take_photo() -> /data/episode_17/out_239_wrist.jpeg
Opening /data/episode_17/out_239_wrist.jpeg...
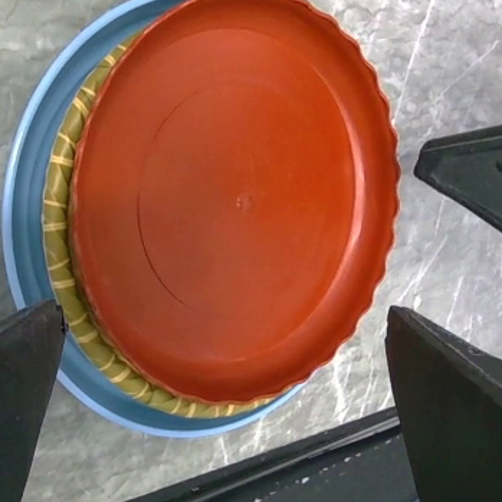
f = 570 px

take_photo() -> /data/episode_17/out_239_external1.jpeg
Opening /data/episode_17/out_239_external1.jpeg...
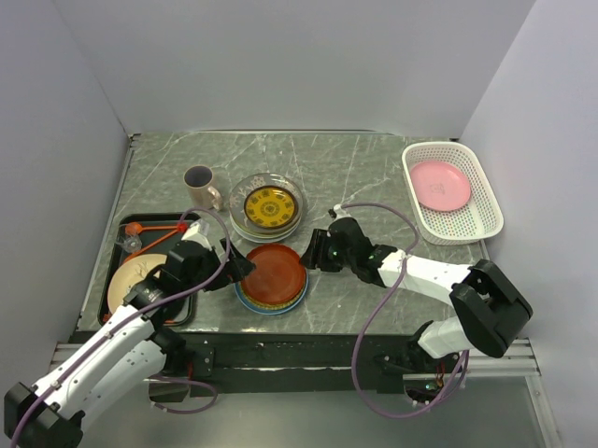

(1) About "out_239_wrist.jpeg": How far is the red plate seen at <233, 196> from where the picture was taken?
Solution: 9.8 inches
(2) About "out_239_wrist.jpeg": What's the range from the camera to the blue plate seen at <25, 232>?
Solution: 7.8 inches
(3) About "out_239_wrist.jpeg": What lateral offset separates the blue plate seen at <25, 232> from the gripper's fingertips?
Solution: Left: 2.9 inches
